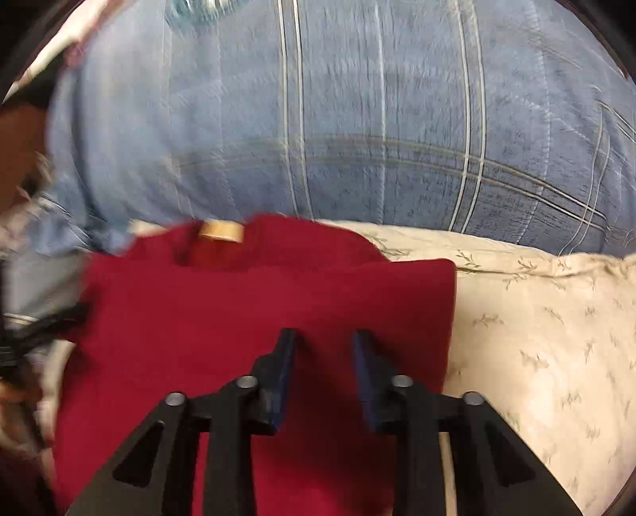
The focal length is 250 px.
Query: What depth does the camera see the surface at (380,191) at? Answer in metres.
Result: Approximately 0.217 m
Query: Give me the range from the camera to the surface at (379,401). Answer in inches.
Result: Approximately 2.8 in
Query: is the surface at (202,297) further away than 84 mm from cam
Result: Yes
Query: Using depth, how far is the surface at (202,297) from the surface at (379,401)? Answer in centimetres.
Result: Approximately 13.7 cm
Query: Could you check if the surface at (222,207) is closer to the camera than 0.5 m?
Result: Yes
